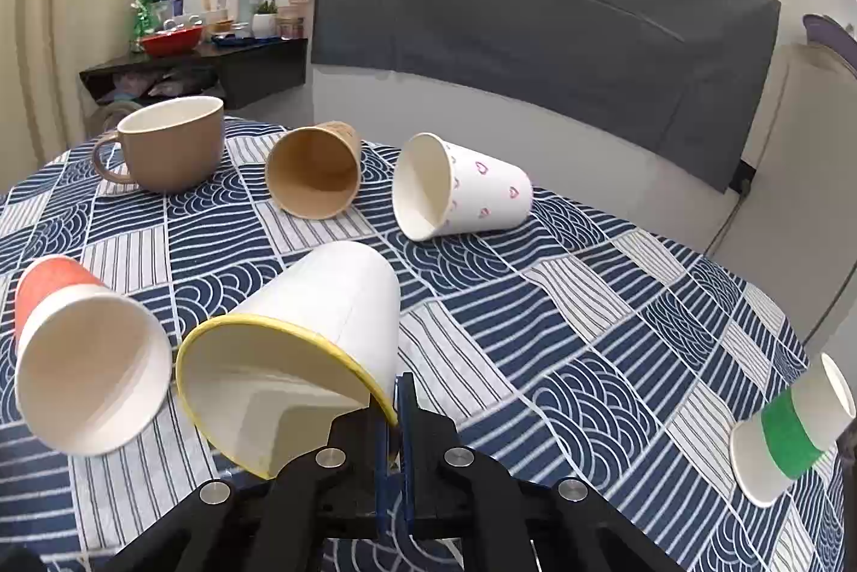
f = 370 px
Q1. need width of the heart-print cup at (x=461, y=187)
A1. 6.1 centimeters.

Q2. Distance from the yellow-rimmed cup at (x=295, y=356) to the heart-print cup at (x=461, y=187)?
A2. 14.8 centimeters.

